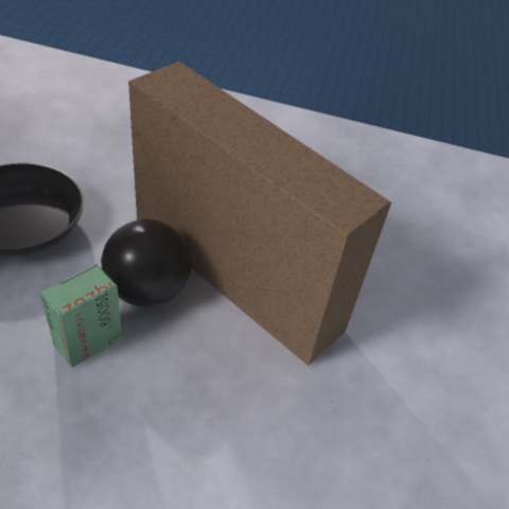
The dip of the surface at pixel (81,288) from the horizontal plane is 0°.
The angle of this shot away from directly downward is 43°.
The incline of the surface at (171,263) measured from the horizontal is 52°.
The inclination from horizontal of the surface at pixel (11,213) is 0°.
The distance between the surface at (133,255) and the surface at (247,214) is 75 mm.
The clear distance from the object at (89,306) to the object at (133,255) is 7 mm.
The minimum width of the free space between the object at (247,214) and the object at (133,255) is 6 mm.
